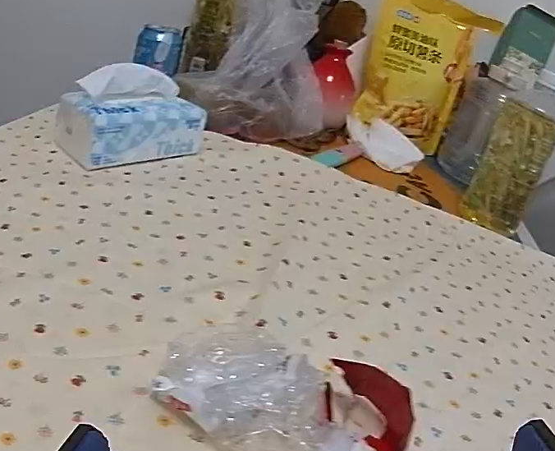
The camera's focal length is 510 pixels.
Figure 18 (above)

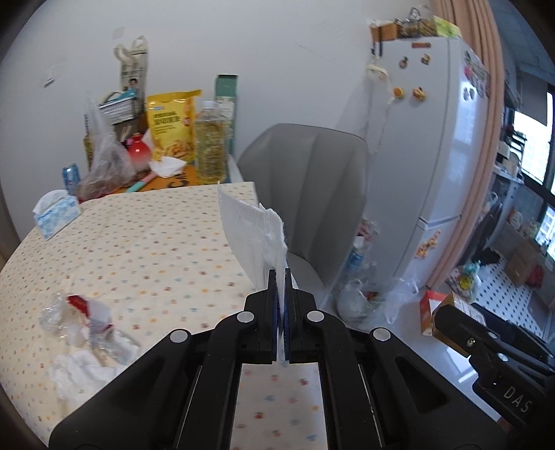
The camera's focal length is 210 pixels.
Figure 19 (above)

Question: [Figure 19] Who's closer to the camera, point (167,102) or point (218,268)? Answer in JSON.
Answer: {"value": "point (218,268)"}

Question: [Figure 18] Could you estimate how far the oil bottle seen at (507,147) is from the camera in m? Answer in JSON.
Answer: {"value_m": 0.587}

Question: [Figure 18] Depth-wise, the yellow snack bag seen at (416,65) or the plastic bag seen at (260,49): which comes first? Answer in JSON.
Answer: {"value": "plastic bag"}

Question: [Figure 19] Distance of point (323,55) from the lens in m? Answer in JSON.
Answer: {"value_m": 0.794}

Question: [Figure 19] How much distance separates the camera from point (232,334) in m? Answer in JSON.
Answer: {"value_m": 0.067}

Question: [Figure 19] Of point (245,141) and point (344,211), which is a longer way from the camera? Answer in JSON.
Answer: {"value": "point (245,141)"}

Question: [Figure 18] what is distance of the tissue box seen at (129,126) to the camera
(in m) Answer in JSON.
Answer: {"value_m": 0.467}

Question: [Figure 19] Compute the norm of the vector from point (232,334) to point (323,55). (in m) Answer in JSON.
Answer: {"value_m": 1.146}

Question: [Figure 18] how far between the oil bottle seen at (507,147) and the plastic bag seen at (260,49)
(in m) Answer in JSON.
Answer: {"value_m": 0.348}

